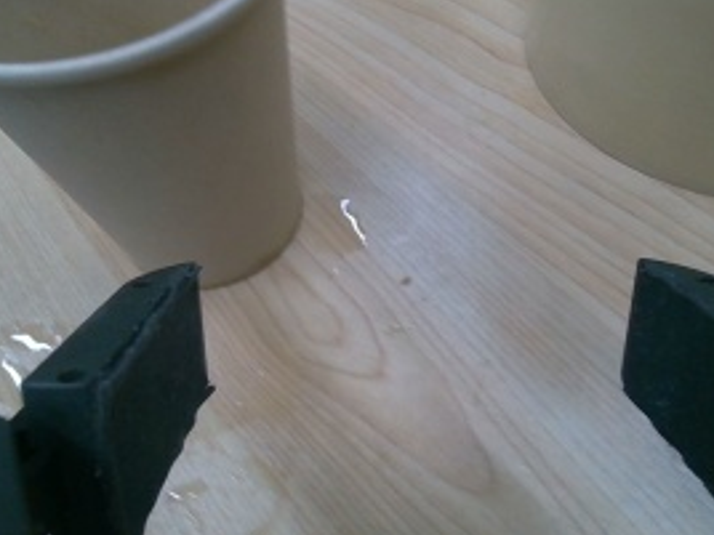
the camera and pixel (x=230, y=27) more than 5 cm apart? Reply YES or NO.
YES
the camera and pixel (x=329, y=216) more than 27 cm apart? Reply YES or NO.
NO
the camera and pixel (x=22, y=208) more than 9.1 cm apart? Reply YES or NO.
YES
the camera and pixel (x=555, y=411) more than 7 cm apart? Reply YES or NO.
YES
